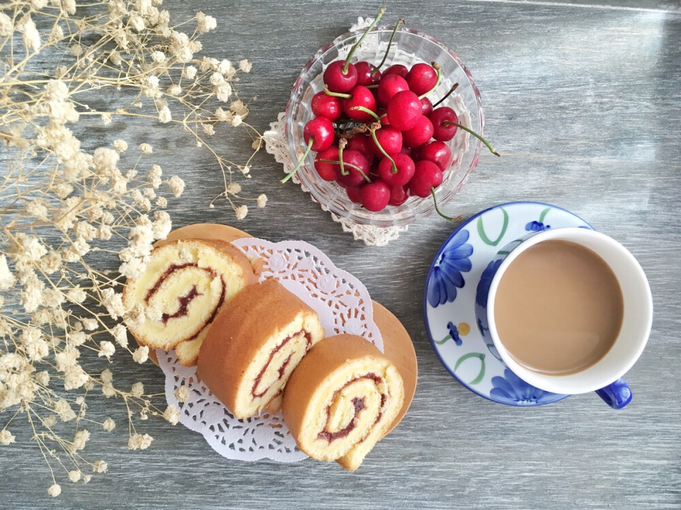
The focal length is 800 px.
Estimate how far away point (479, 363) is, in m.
0.583
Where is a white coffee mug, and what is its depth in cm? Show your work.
Pixel: (628, 328)
Edges: (565, 229), (613, 406)
Span in pixels = sqrt((613 - 565)^2 + (406 - 229)^2) = 183 px
Physical span: about 11.9 cm
Depth = focal length * physical span / span in pixels = 800 * 11.9 / 183 = 52.0 cm
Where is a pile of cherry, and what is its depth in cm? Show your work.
Pixel: (381, 131)
Edges: (334, 62), (446, 217)
Span in pixels = sqrt((446 - 334)^2 + (217 - 62)^2) = 191 px
Physical span: about 12.8 cm
Depth = focal length * physical span / span in pixels = 800 * 12.8 / 191 = 53.6 cm
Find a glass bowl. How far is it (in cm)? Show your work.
Pixel: (407, 56)
Edges: (313, 198), (453, 52)
Span in pixels = sqrt((453 - 313)^2 + (198 - 52)^2) = 202 px
Physical span: about 14.3 cm
Depth = focal length * physical span / span in pixels = 800 * 14.3 / 202 = 56.6 cm
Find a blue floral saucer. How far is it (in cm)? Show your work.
Pixel: (470, 283)
Edges: (470, 389), (495, 206)
Span in pixels = sqrt((495 - 470)^2 + (389 - 206)^2) = 185 px
Physical span: about 13.5 cm
Depth = focal length * physical span / span in pixels = 800 * 13.5 / 185 = 58.4 cm
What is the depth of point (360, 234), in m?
0.583
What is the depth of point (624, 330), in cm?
53.3
